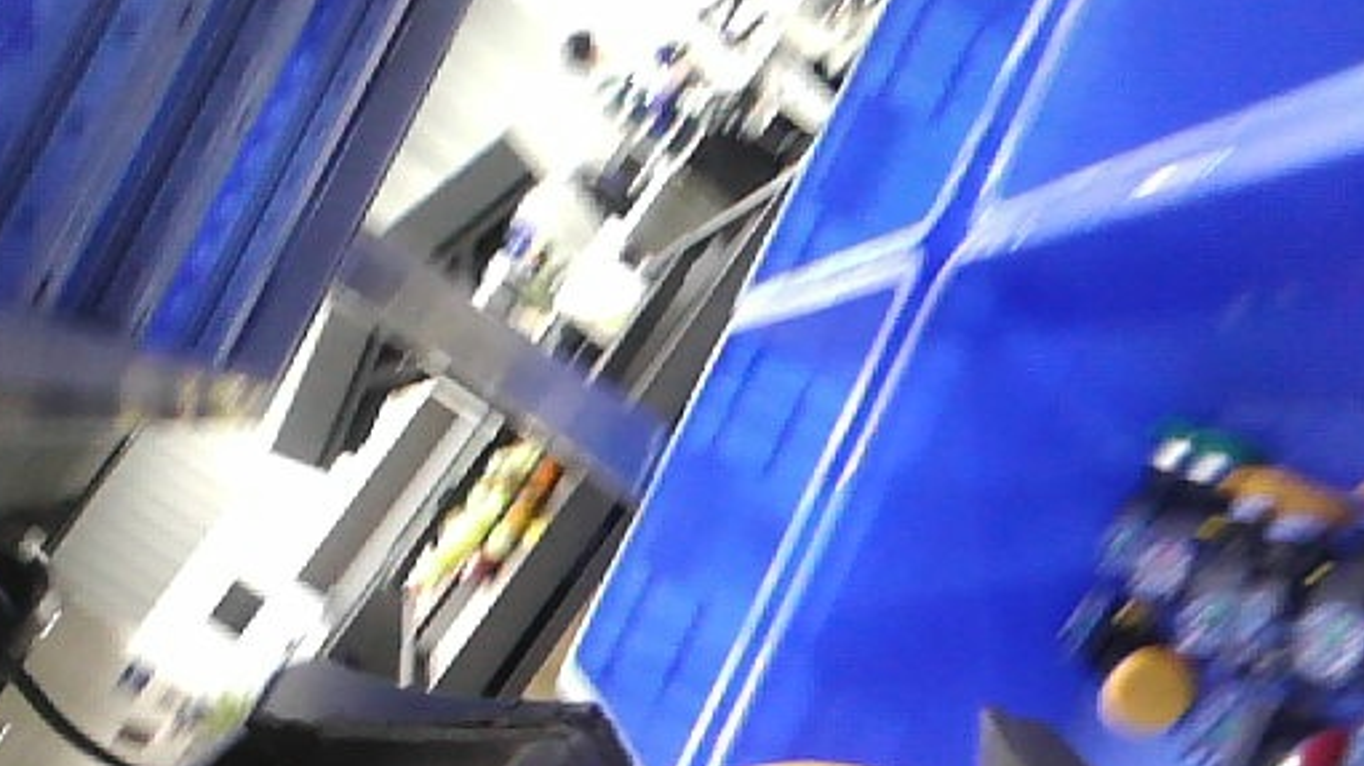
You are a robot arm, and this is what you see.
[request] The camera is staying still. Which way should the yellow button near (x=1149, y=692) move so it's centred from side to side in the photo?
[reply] left
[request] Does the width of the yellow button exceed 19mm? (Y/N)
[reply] Y
